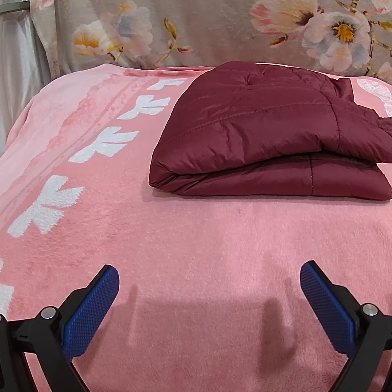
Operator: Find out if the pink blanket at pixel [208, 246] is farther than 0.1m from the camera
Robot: yes
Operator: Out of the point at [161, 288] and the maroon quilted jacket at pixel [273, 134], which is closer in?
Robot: The point at [161, 288] is closest.
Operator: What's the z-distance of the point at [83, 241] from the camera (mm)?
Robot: 179mm, roughly.
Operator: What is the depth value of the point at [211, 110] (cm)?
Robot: The point at [211, 110] sits about 20.4cm away.
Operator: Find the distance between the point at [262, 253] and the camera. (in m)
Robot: It's about 0.148m away.
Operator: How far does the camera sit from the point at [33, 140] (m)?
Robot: Close to 0.390m.
